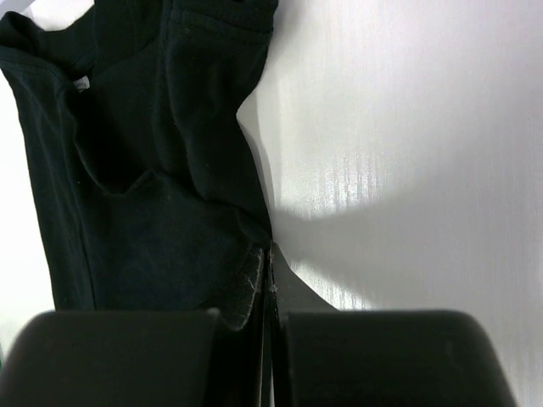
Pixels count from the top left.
Seen from the camera, which is farther off, the spot at (430, 45) or the spot at (177, 322)? spot at (430, 45)
The spot at (129, 207) — depth, in inches? No need to be exact. Leave out the unit. 8
Distance from camera to the spot at (72, 259) minus distance to the spot at (271, 275): what is it, in inches? No need to be exact. Leave out the unit. 6
